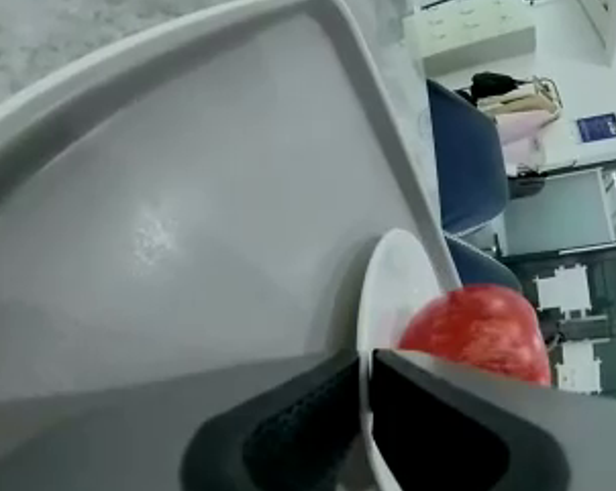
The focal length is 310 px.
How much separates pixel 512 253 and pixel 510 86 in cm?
174.1

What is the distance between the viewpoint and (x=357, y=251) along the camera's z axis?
0.16 metres

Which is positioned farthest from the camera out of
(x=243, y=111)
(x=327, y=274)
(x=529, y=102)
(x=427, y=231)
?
(x=529, y=102)

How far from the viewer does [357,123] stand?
16.6cm

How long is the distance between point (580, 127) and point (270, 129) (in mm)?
3611

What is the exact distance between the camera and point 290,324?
0.382 ft

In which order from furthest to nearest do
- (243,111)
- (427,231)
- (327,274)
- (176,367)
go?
(427,231) > (327,274) > (243,111) > (176,367)

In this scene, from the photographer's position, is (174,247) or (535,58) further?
(535,58)

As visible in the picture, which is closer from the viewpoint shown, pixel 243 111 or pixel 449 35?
pixel 243 111

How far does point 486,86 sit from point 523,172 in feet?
3.09

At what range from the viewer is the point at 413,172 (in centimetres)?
19.7

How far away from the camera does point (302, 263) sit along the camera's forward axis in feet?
0.41

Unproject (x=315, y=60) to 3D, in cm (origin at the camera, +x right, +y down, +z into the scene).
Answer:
(0.1, -9.1, 13.6)

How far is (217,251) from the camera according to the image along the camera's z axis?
0.09 m

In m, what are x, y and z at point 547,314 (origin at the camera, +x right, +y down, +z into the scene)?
(2.357, 0.776, 2.536)

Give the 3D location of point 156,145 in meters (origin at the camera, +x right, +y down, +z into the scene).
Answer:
(-0.041, -0.026, 0.078)

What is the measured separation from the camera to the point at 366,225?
16.5 centimetres

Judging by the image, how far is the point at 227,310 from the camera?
95 mm

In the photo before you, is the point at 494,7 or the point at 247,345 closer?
the point at 247,345

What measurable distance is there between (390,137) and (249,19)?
11.5 cm

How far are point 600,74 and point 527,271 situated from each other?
2.35m

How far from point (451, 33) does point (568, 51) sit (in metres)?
1.40

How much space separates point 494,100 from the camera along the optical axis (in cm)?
236.8
